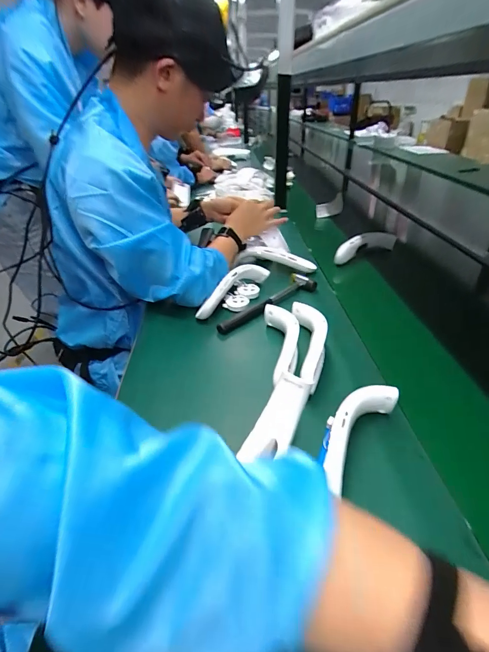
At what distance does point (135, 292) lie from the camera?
2.131 feet

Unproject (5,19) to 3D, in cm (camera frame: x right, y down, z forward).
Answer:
(-49.2, -63.0, 71.9)

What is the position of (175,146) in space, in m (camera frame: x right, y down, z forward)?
(-0.260, -0.674, 1.314)

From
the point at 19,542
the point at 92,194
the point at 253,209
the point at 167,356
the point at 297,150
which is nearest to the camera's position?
the point at 19,542

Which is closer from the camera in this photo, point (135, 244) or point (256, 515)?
point (256, 515)

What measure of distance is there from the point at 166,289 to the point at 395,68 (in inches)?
60.79

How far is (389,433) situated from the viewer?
0.45m

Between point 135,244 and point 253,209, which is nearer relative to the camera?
point 135,244

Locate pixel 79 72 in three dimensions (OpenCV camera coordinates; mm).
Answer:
(-429, -660, 911)

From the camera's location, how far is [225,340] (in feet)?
2.04

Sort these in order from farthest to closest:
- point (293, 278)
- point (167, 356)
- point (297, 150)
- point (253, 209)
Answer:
point (297, 150) > point (253, 209) > point (293, 278) > point (167, 356)

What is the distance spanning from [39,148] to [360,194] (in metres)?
2.15

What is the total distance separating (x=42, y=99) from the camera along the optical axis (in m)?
0.78

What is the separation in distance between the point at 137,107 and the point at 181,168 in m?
0.76

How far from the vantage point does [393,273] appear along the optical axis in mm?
1628

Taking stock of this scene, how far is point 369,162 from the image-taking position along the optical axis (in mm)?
2294

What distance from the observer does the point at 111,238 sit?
1.905ft

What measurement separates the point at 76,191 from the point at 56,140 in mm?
109

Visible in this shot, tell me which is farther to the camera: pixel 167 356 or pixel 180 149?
pixel 180 149

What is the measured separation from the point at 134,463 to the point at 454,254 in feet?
5.30

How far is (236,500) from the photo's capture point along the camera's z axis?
185mm

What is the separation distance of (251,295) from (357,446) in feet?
1.20

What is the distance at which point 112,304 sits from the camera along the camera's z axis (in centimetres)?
70.2
